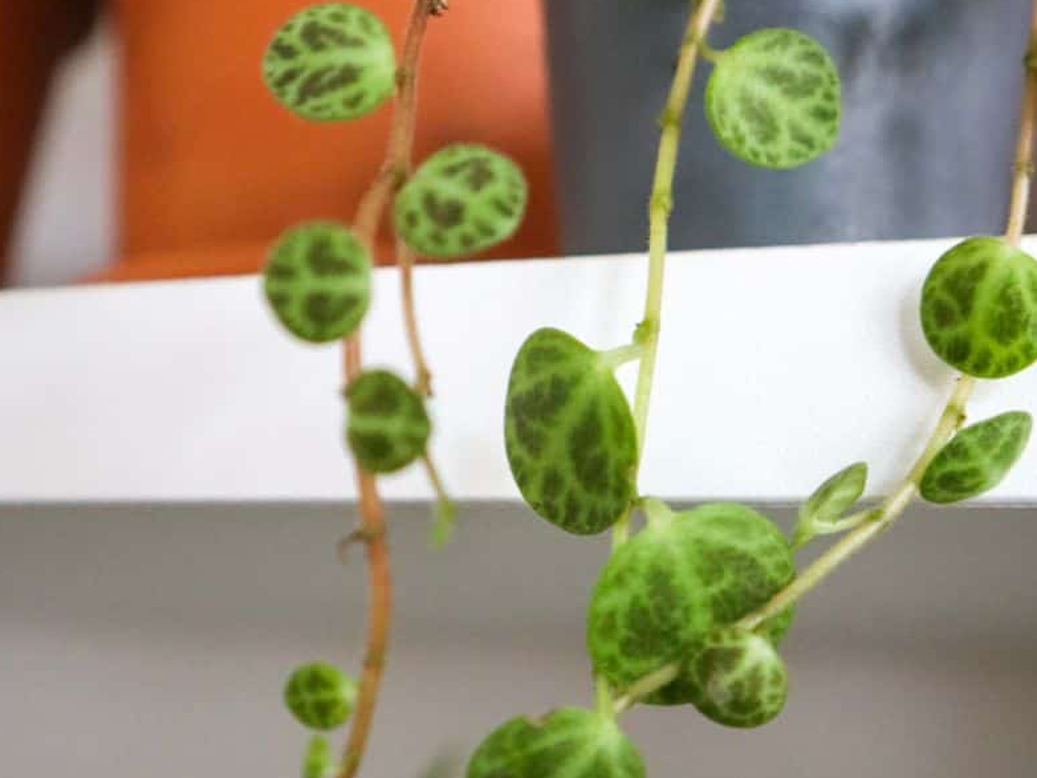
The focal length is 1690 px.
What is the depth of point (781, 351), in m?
0.17
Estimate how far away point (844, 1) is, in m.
0.18
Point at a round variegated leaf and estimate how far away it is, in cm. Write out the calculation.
Position in the image: (680, 586)
Opposite edges: (590, 651), (773, 524)
Apparent size = √((773 - 590)² + (651 - 524)²) = 223 px
Physical size ≈ 1.9 cm
Depth = focal length · physical size / apparent size = 1690 · 1.9 / 223 = 14.4 cm
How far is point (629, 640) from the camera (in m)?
0.15
